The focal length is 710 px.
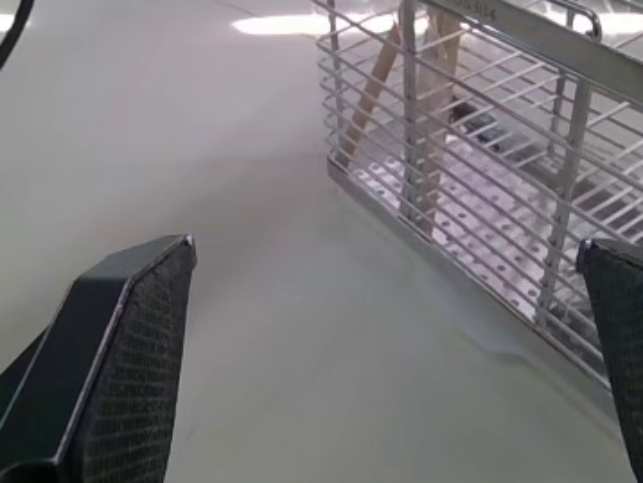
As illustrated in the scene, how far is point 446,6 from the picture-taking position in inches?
8.73

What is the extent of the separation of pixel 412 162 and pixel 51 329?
0.809 feet

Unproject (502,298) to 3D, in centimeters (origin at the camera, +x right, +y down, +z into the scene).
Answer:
(7.4, 2.4, 29.9)

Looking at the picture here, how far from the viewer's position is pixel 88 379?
6.4 cm

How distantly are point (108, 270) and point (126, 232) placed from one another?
0.283 metres

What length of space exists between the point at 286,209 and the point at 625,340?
0.277 metres

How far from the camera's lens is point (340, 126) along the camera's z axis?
34.5 centimetres

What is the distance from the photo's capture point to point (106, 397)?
0.214 feet

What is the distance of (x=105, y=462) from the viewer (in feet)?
0.210

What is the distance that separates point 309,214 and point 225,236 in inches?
1.71

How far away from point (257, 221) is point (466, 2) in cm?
17.1

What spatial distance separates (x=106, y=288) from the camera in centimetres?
7.5

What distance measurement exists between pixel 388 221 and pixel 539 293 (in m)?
0.077

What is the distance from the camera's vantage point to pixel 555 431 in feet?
0.858

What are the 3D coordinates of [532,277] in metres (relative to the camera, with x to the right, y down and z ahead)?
(0.089, 0.015, 0.306)

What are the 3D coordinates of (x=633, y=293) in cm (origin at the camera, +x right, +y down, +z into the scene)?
(3.8, 0.6, 8.8)

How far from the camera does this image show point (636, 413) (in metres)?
0.087

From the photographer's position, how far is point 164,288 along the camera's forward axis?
0.282 ft
